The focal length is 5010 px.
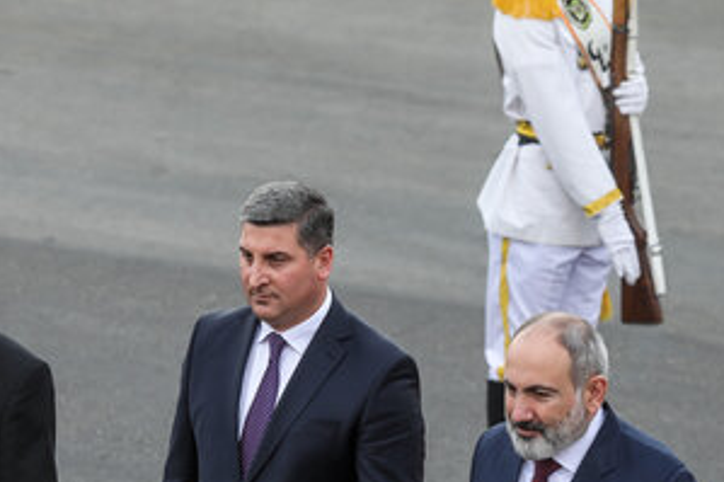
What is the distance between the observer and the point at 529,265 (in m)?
19.5

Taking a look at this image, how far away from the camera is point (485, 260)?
26073 mm

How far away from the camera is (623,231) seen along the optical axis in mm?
18924

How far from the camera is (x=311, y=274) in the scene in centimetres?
1302

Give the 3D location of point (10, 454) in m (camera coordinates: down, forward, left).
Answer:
(0.56, 13.17, 0.92)

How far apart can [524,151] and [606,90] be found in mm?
430

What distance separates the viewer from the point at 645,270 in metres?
19.5

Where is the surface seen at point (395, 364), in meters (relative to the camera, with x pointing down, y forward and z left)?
(0.32, 13.11, -0.09)

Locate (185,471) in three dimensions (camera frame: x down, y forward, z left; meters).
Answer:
(0.62, 13.47, 0.47)

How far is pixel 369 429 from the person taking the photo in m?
13.0

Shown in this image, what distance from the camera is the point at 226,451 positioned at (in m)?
13.2

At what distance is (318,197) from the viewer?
12956mm

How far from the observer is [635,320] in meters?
19.8
